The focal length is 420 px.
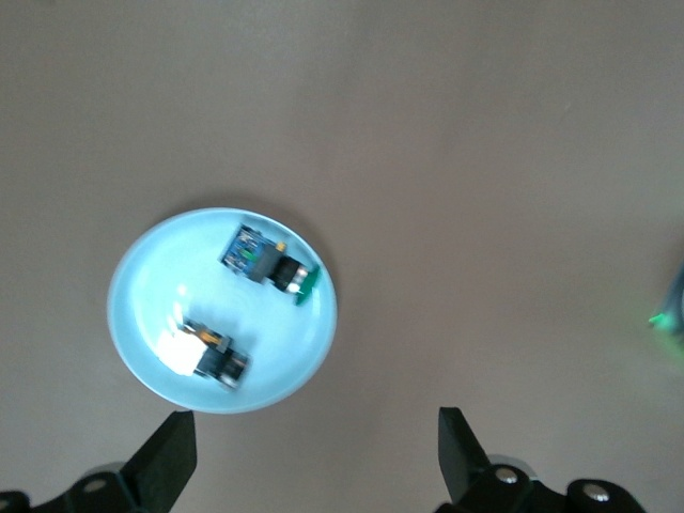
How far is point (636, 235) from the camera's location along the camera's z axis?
0.426 m

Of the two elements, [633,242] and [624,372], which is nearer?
[633,242]

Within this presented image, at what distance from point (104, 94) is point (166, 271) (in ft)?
0.470

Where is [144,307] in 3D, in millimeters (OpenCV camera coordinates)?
(-171, 39, 352)

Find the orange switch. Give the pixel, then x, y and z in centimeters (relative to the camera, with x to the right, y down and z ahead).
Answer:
[215,358], at (-11.0, 8.2, 34.9)

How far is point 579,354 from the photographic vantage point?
0.451 metres

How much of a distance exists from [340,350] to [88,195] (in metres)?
0.252

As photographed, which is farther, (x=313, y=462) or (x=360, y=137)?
(x=313, y=462)

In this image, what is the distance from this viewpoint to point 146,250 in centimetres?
33.4

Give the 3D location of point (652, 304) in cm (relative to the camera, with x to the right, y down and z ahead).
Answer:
(33.8, 4.7, 45.1)

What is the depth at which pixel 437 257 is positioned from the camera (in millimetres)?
391

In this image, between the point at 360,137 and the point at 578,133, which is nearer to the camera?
the point at 360,137

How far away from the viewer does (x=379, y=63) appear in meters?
0.339

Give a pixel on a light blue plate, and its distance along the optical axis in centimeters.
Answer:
(140,278), 34.4 centimeters

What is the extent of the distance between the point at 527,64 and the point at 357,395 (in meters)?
0.345

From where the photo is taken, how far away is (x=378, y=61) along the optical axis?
1.109 ft

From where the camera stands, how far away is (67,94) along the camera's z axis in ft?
0.999

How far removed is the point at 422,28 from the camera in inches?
13.29

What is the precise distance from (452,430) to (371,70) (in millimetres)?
296
